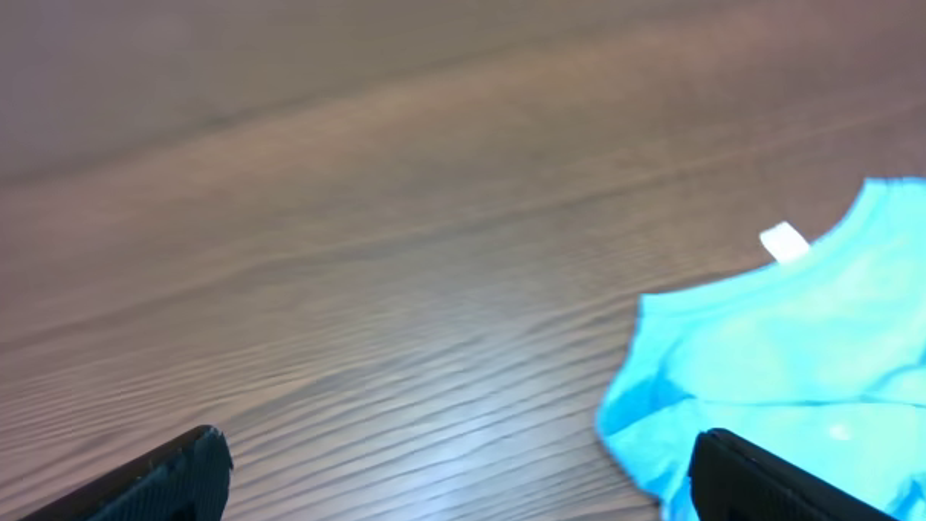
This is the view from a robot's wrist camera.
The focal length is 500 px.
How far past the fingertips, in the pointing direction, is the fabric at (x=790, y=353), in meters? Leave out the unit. 0.19
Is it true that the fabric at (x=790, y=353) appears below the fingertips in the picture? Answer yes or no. no
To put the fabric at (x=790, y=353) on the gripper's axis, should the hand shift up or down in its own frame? down
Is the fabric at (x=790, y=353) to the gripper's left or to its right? right
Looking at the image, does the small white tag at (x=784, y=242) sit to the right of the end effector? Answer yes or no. yes
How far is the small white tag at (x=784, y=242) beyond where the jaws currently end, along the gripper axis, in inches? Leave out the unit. 10
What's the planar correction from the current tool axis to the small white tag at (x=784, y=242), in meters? right 0.23, then down 0.05
